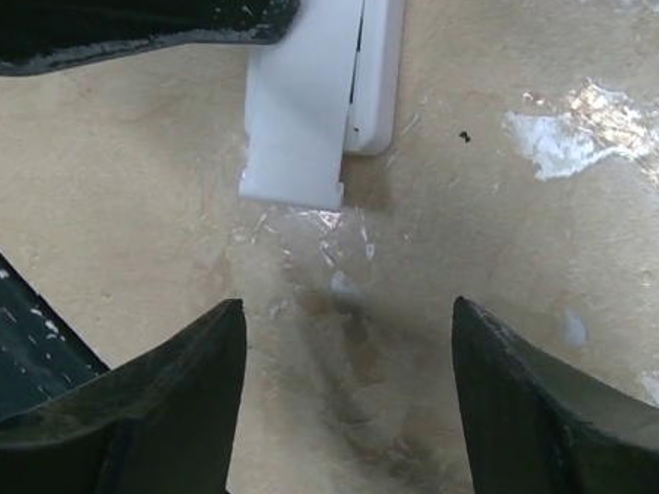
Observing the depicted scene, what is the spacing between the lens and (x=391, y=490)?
16.8 centimetres

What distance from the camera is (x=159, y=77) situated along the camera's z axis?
181mm

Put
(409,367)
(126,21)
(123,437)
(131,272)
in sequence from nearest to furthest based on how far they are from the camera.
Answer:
(123,437) < (126,21) < (409,367) < (131,272)

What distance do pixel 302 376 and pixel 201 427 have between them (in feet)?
0.223

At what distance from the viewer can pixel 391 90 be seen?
0.487 ft

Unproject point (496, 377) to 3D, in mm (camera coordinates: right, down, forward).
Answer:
(29, 22, 101)

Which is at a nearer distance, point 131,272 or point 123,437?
point 123,437

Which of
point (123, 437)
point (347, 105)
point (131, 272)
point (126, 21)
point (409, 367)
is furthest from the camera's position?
point (131, 272)

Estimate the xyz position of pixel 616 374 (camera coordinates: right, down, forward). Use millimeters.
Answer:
(73, 32, 147)

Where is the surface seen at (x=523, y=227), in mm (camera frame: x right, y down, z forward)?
(50, -5, 151)

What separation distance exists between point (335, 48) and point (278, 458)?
11.8 centimetres

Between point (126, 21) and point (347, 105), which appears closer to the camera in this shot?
point (126, 21)

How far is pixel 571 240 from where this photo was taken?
0.148 metres

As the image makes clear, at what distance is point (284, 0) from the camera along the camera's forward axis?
133mm

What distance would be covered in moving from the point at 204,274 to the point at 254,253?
1.8cm

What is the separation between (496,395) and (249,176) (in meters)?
0.082

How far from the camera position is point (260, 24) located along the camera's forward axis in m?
0.132

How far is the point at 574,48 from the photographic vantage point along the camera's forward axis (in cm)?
14.4

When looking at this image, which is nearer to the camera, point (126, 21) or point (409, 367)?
point (126, 21)

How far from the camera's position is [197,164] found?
179 millimetres

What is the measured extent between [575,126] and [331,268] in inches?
2.94

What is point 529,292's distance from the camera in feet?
0.498

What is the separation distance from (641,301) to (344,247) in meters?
0.078
